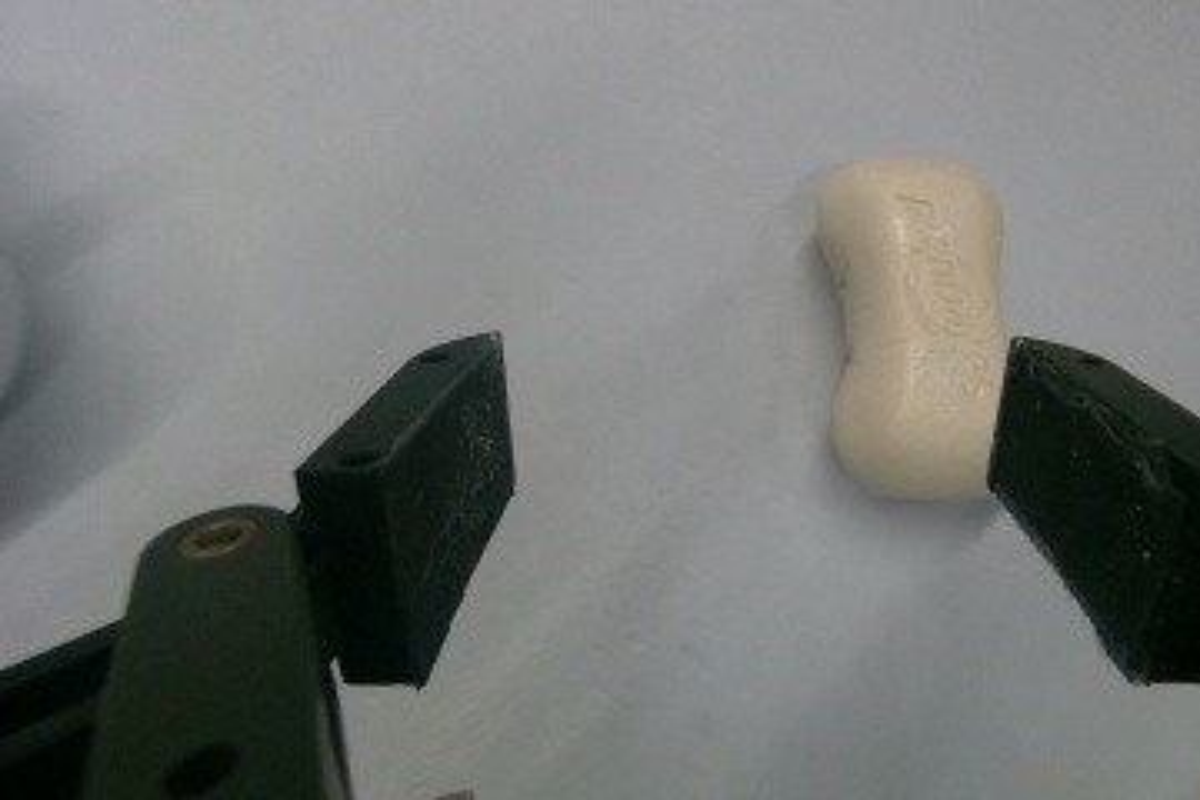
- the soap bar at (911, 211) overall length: 9 cm
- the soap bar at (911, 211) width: 4 cm
